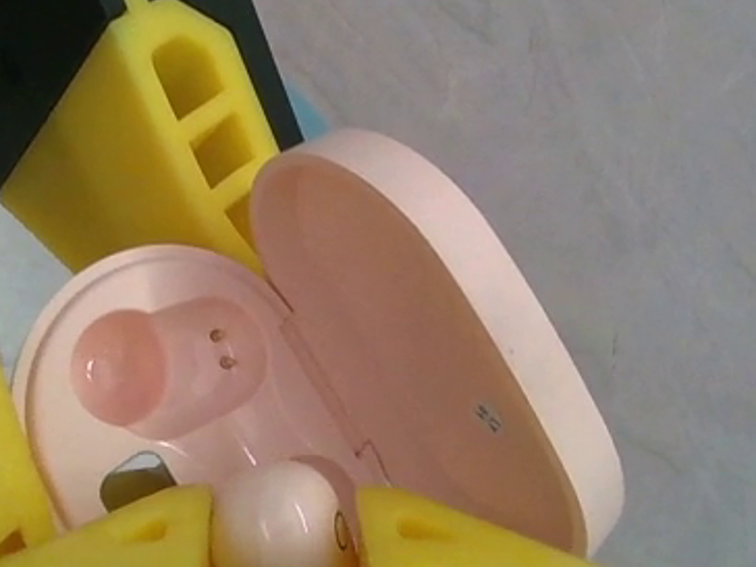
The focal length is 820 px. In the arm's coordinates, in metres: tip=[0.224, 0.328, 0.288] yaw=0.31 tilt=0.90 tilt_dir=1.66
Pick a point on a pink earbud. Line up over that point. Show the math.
Pink earbud: at (285, 551)
Where the gripper would land: (283, 532)
Error right in the image ≈ -0.003 m
Error up in the image ≈ -0.003 m
Image right, in the arm's axes = (cos(yaw), sin(yaw)) = (cos(0.31), sin(0.31)) = (0.952, 0.305)
Image up, in the arm's axes = (-sin(yaw), cos(yaw)) = (-0.305, 0.952)
Move = error right × image right + error up × image up = -0.003 × (0.952, 0.305) + (-0.003) × (-0.305, 0.952) = (-0.002, -0.004) m
Target = tip + move = (0.224, 0.328) + (-0.002, -0.004) = (0.222, 0.324) m
Distance to move = √((-0.002)² + (-0.004)²) = 0.004 m
Already lined up (within 0.02 m)? 0.004 < 0.02, so yes
